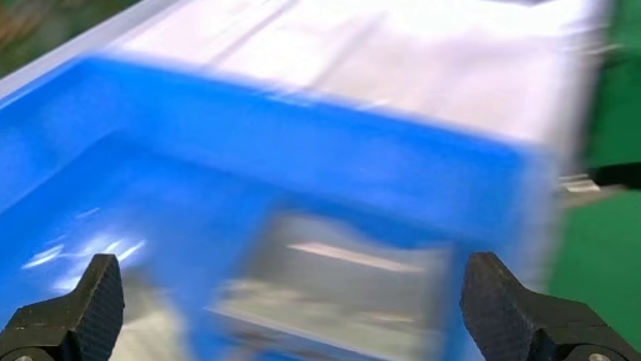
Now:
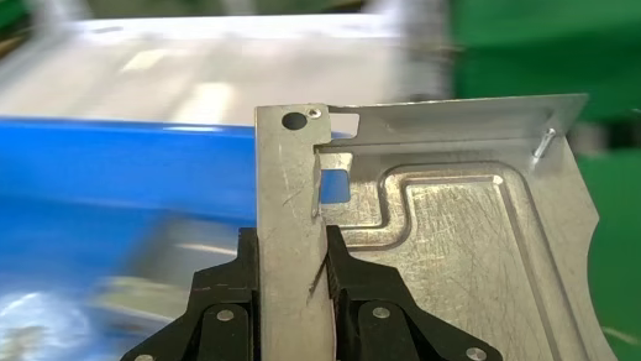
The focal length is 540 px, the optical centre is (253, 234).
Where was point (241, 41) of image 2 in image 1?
[391, 9]
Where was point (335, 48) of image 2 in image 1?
[498, 36]
